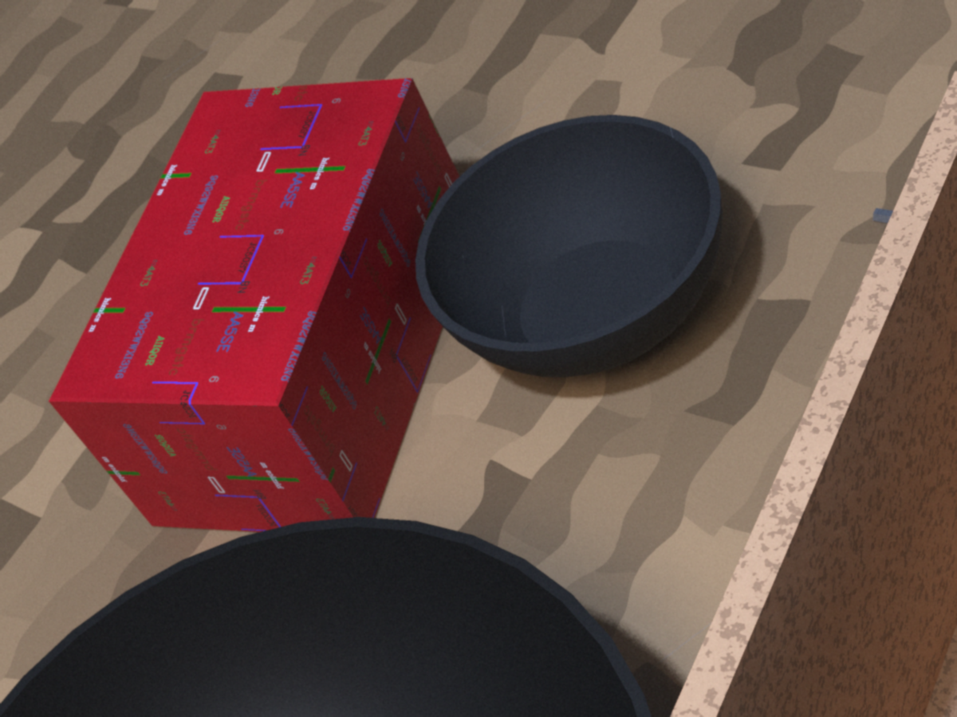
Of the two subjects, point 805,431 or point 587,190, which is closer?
point 805,431

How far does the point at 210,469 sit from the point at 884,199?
0.221 m

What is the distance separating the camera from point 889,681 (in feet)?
1.309

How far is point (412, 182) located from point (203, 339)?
0.089m

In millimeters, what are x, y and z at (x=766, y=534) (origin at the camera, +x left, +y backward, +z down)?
(-55, -334, 33)

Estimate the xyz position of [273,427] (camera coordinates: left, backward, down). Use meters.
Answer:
(0.057, -0.487, 0.019)

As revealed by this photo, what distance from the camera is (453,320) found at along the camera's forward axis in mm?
530

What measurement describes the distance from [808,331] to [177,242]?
0.191 metres

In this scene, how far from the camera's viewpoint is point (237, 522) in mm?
538

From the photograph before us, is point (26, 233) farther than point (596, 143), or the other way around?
point (26, 233)

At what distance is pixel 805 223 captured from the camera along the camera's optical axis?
0.546 metres

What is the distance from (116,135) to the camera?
69.8cm

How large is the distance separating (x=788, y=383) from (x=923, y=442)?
0.387 feet

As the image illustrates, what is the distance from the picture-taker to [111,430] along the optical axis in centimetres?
51.3

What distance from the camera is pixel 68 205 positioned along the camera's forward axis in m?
0.679

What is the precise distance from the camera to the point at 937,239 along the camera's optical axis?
37.8 centimetres

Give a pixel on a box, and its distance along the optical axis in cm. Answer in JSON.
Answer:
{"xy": [267, 311], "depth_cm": 50.1}

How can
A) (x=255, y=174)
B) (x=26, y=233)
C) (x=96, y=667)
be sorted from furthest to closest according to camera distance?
(x=26, y=233) → (x=255, y=174) → (x=96, y=667)
